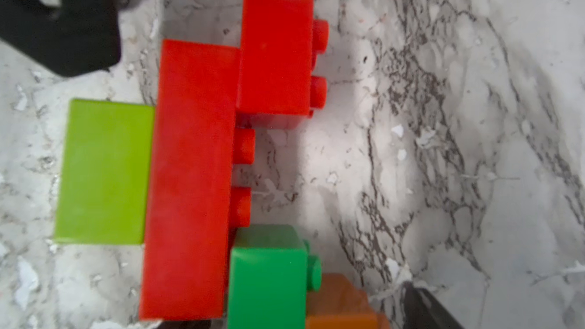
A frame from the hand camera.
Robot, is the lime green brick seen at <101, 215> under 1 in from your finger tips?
nope
